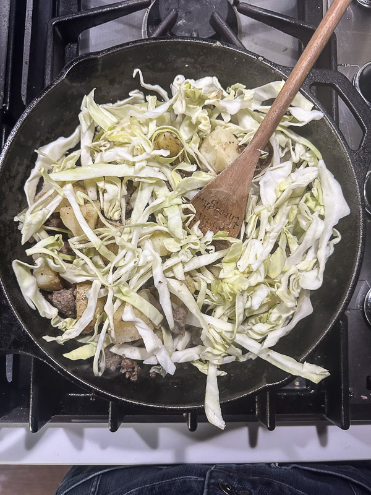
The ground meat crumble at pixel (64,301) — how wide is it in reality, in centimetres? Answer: 2.1 centimetres
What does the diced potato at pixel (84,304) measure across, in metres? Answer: 0.026 metres
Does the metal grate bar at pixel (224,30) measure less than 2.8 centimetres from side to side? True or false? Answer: True
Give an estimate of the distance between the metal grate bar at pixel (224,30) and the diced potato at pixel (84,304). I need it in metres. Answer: 0.296 metres
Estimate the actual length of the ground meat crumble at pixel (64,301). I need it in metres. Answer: 0.030 metres
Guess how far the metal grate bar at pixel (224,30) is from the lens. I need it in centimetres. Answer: 58.6 centimetres
